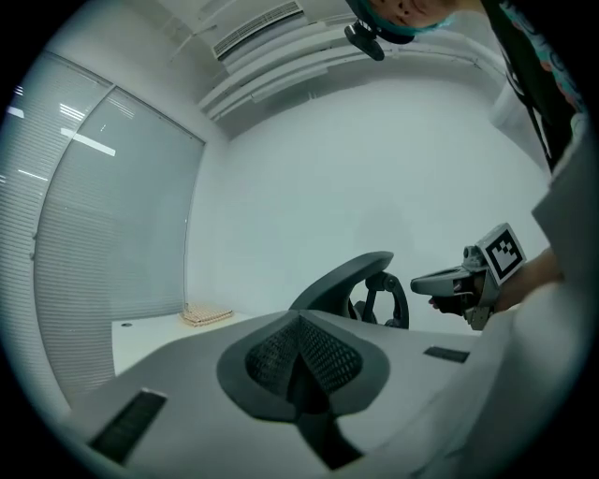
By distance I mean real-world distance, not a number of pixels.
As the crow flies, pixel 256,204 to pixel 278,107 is 1.23 meters.
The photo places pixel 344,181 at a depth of 0.83 meters.
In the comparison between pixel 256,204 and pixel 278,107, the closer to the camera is pixel 256,204.
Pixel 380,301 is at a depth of 0.65 meters.
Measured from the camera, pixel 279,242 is 0.95 meters away.
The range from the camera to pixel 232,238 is 1.13 meters.
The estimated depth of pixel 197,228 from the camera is 1.09 meters.
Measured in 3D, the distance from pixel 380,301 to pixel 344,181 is 0.73 meters.
